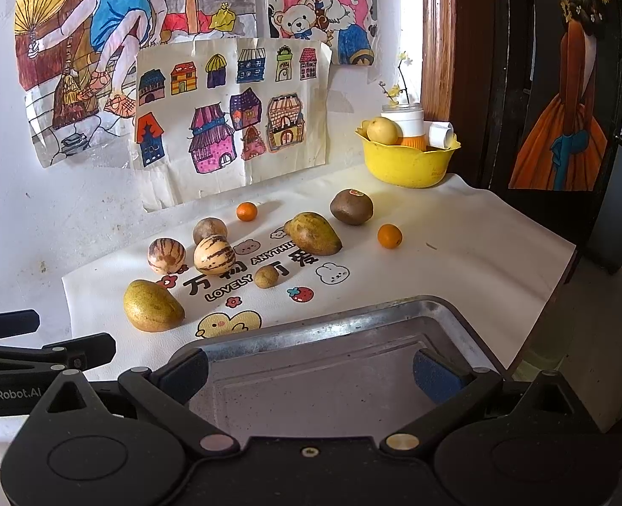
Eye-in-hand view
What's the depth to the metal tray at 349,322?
31.8 cm

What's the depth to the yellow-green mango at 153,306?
29.5 cm

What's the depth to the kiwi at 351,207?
46.8 cm

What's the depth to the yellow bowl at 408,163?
53.7 cm

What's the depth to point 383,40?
57.0 cm

